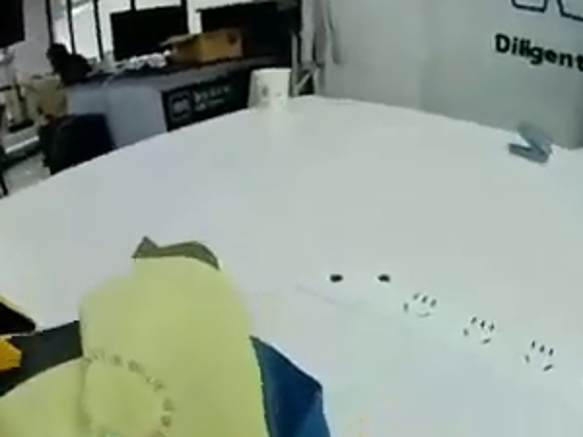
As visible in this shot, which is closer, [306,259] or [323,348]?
[323,348]

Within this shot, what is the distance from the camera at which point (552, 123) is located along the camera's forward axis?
1.95m

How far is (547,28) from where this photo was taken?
1.79 metres

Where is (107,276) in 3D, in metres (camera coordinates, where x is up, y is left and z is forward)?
(-0.042, 0.143, 0.295)

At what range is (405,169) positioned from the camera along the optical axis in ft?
1.57

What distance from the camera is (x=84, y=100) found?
239.8 cm

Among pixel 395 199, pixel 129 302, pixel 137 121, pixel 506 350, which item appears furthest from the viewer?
pixel 137 121

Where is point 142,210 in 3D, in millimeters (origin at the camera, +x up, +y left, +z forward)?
(11, 151, 401)

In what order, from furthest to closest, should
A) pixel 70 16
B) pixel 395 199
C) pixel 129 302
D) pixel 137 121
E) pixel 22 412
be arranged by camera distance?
pixel 70 16 > pixel 137 121 > pixel 395 199 > pixel 129 302 > pixel 22 412

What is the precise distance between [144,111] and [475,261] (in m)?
2.10

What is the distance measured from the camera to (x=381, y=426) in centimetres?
17.3

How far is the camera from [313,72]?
7.928 ft

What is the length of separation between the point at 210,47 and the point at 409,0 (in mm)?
1146

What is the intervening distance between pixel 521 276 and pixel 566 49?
2.23m

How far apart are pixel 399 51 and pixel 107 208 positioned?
7.278 ft

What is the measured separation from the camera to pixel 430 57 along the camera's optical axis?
2.18 meters

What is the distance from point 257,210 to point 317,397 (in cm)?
22.9

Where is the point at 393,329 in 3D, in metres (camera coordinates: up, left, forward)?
(-0.065, -0.062, 0.235)

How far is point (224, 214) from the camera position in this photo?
15.09 inches

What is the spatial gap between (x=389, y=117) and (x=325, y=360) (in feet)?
2.00

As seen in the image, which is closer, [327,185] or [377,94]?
[327,185]

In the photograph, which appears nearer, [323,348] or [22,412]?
[22,412]

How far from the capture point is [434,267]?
294mm
